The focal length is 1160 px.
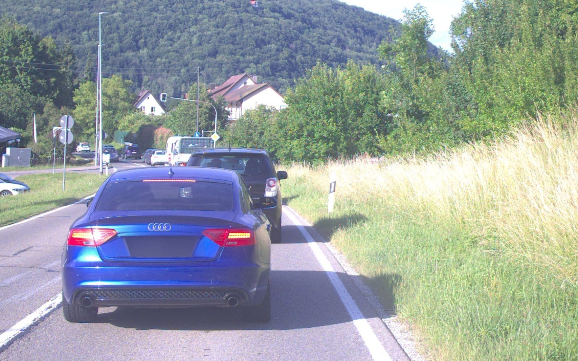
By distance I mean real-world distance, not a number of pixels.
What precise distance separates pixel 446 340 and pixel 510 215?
842cm

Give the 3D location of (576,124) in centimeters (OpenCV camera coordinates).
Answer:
(670, -130, 2697)

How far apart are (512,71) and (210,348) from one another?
20.1m

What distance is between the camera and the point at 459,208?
19.7m

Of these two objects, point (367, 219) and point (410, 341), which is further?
point (367, 219)

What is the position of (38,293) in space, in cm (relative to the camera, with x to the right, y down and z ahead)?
(-269, 120, 1247)

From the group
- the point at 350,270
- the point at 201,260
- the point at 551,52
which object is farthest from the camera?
the point at 551,52

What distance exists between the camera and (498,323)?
922cm

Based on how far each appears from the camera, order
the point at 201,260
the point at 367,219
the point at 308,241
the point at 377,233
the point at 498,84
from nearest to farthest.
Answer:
the point at 201,260 < the point at 377,233 < the point at 308,241 < the point at 367,219 < the point at 498,84

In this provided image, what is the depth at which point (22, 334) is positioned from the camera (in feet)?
31.9

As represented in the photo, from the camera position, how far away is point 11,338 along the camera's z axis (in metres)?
9.52

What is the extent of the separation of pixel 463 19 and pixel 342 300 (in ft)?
102

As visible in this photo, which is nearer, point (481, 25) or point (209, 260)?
point (209, 260)

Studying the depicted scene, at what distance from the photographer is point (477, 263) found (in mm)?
13561

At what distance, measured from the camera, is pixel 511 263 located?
1281 cm

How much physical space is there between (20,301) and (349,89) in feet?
188

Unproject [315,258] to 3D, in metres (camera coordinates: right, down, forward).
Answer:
(0.39, 1.13, 16.92)

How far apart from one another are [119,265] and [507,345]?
321 cm

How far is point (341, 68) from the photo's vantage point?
67971mm

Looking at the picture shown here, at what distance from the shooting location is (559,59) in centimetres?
2699

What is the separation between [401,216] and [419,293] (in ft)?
37.4

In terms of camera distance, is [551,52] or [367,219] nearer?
[367,219]

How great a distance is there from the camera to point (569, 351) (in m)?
7.68
